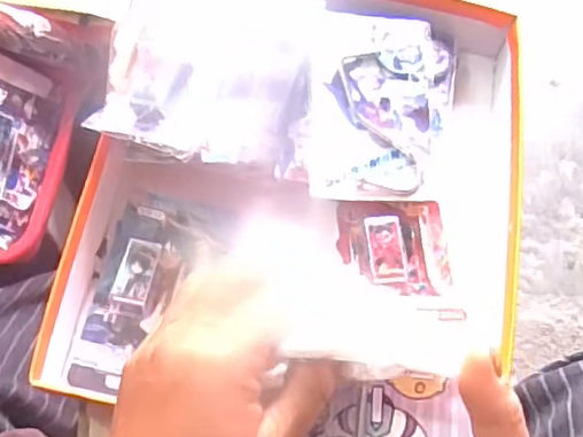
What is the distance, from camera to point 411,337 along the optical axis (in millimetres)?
419

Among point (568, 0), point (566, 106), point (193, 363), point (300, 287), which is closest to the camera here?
point (193, 363)

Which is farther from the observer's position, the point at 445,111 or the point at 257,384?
the point at 445,111

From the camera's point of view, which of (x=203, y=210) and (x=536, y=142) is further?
(x=536, y=142)

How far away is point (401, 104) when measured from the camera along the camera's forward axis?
0.457 metres

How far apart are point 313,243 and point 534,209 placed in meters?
0.582

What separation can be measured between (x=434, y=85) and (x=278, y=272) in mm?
167

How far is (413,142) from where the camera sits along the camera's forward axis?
1.473 feet

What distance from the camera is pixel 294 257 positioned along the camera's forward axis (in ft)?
1.457

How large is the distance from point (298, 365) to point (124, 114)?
0.695 feet

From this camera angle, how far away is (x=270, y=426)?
0.262 m

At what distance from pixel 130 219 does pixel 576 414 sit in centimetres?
31.5

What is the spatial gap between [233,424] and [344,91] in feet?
0.850

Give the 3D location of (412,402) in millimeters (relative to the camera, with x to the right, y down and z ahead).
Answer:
(51, 77, 292)

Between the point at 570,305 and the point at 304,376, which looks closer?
the point at 304,376

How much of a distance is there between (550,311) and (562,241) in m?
0.098

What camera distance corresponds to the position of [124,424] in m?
0.274

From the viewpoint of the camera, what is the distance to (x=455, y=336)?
41.1cm

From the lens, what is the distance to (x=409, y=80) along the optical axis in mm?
464

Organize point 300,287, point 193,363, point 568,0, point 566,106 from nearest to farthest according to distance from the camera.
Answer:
point 193,363
point 300,287
point 566,106
point 568,0

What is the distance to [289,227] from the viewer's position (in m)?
0.447

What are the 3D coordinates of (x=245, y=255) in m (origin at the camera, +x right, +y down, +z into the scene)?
(-0.030, 0.023, 0.440)

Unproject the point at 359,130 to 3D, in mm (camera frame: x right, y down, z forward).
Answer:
(44, -57, 445)
